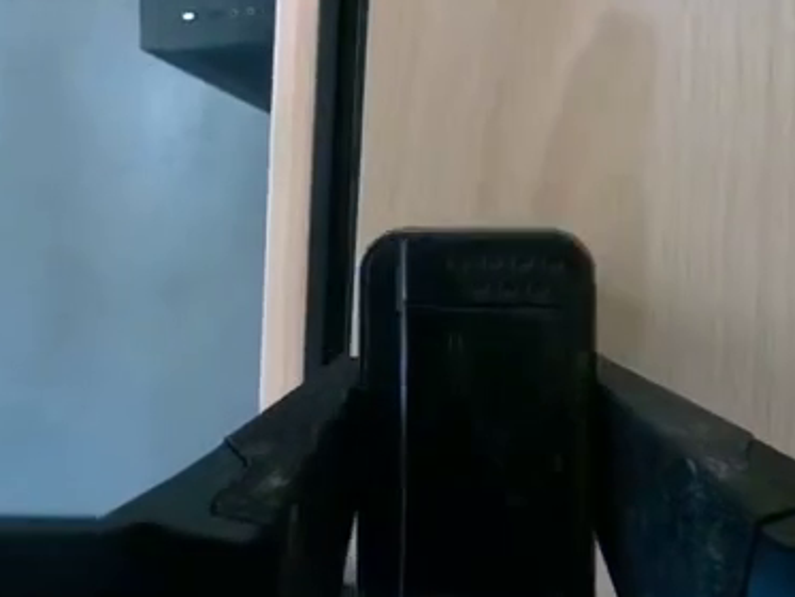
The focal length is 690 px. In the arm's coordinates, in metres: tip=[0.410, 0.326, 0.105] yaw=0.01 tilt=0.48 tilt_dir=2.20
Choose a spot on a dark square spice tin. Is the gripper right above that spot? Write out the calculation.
Dark square spice tin: at (476, 433)
Spot straight below the gripper: (471, 383)
Gap right in the picture ≈ 0.005 m
Gap up in the picture ≈ -0.002 m
Picture right, in the arm's axes = (cos(yaw), sin(yaw)) = (cos(0.01), sin(0.01)) = (1.000, 0.010)
Picture up, in the arm's axes = (-sin(yaw), cos(yaw)) = (-0.010, 1.000)
Move = gap right × picture right + gap up × picture up = 0.005 × (1.000, 0.010) + (-0.002) × (-0.010, 1.000) = (0.005, -0.002) m
New position = tip + move = (0.410, 0.326) + (0.005, -0.002) = (0.415, 0.324) m
Length of the move = √(0.005² + (-0.002)²) = 0.005 m
Lined up (within 0.02 m)? 0.005 < 0.02, so yes
